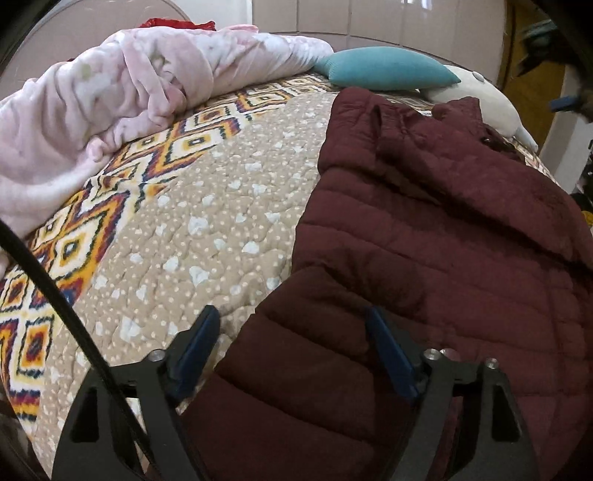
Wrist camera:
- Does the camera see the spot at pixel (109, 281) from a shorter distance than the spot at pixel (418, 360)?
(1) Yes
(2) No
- 2
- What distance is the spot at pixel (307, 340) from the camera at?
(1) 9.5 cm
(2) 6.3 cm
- 1
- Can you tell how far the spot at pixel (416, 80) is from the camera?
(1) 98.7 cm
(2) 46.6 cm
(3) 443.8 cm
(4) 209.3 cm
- 2
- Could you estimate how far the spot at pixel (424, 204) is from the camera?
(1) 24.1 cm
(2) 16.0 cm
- 2
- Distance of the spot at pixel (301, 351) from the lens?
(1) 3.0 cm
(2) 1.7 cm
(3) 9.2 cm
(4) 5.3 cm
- 3
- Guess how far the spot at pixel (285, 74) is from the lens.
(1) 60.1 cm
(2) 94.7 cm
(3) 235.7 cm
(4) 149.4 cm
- 1
